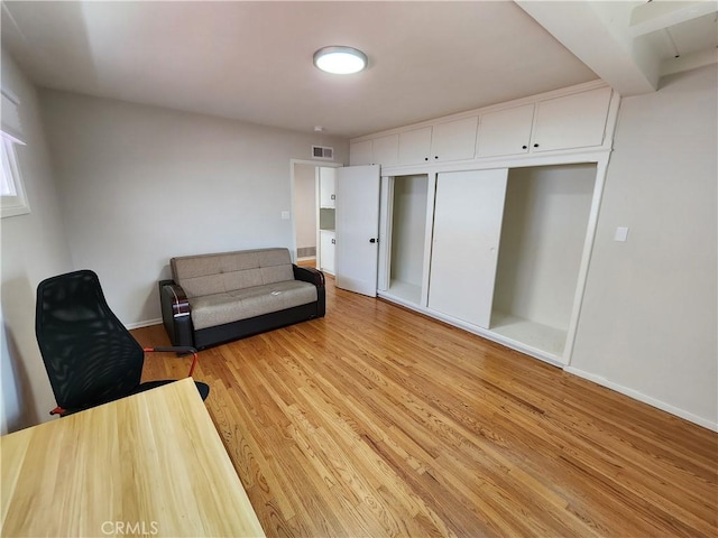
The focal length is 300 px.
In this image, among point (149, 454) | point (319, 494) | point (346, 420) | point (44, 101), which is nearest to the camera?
point (149, 454)

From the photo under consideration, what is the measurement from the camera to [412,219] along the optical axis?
466 centimetres

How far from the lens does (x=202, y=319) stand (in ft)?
9.36

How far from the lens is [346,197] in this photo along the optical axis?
470cm

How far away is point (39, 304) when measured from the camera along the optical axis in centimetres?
127

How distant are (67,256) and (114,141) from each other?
1235 mm

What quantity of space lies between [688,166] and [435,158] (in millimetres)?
2109

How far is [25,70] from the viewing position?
226 centimetres

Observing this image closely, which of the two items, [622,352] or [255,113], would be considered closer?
[622,352]

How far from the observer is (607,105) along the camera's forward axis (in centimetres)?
227

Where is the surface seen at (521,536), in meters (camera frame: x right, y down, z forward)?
(0.75, 1.23, 1.36)

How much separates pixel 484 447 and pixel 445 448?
0.24 m

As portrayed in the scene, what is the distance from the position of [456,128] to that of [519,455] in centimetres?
308

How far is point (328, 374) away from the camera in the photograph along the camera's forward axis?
8.43ft

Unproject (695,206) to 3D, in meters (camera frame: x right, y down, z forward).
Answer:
(2.27, -0.42, 2.00)

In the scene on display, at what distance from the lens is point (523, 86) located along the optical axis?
2.47 metres

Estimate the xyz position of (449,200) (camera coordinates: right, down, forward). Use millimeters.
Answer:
(1057, -808, 3467)

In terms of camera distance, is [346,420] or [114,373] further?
[346,420]

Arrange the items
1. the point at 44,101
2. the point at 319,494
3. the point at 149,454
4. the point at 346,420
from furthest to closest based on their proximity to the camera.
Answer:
1. the point at 44,101
2. the point at 346,420
3. the point at 319,494
4. the point at 149,454

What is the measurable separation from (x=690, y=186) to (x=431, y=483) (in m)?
2.56

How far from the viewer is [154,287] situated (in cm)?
346

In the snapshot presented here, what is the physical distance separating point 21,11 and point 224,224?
2.40 m

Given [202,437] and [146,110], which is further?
[146,110]
